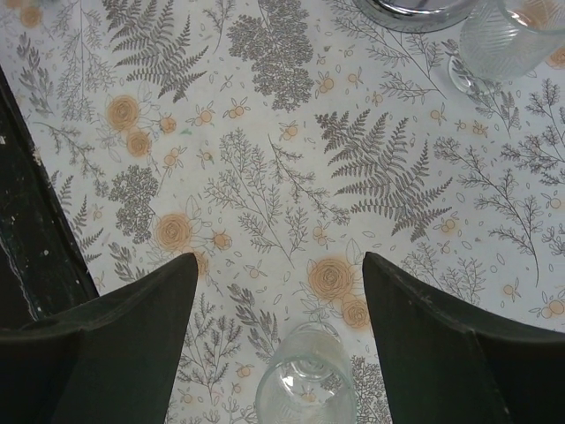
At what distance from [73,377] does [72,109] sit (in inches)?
16.41

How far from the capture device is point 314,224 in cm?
34.5

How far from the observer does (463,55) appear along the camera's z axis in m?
0.287

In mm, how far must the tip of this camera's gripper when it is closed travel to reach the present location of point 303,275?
200

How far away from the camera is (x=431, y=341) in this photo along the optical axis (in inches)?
3.24

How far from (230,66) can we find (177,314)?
312 mm

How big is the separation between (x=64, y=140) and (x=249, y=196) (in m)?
0.230

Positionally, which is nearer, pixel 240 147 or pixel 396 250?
pixel 396 250

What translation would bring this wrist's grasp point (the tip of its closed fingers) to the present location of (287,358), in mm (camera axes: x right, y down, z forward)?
(4, 76, 83)

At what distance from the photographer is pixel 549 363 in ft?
0.157

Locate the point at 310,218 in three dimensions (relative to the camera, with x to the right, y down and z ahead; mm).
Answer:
(27, 3, 346)

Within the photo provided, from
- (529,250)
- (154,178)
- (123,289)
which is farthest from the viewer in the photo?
(154,178)

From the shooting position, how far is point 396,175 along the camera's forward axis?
335 mm

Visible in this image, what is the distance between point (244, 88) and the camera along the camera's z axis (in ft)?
1.192

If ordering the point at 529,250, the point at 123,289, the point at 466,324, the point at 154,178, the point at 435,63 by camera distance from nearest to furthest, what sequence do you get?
the point at 466,324 → the point at 123,289 → the point at 529,250 → the point at 435,63 → the point at 154,178

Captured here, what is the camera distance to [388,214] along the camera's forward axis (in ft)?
1.098

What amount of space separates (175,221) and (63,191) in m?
0.141

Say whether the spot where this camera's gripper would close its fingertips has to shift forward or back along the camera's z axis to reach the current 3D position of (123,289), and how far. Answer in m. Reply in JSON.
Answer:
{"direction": "back", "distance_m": 0.048}

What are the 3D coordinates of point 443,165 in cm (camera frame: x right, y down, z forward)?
(15.3, -4.8, 32.9)

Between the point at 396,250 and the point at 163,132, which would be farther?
the point at 163,132

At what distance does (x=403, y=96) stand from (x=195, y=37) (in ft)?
0.753

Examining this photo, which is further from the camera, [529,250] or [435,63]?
[435,63]

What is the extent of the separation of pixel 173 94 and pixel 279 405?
1.048 ft

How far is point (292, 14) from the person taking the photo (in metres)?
0.359

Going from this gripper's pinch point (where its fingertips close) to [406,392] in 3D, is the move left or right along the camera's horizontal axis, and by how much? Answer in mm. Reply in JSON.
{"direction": "right", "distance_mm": 37}

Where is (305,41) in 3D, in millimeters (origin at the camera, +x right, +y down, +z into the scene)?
(23, -179, 356)

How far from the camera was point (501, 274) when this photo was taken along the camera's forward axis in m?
0.317
